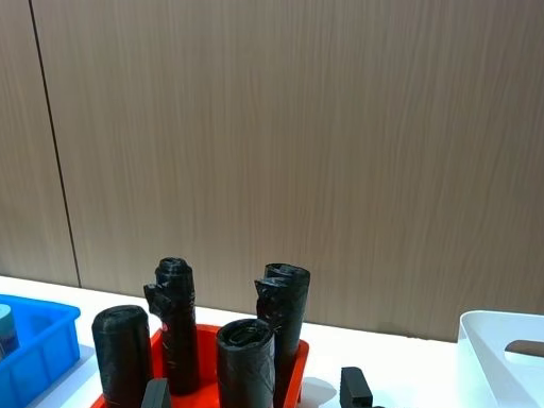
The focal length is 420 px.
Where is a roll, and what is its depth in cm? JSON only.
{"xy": [245, 375], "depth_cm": 30.4}
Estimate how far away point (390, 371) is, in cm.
53.1
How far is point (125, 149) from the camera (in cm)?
63.6
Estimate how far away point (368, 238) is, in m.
0.571
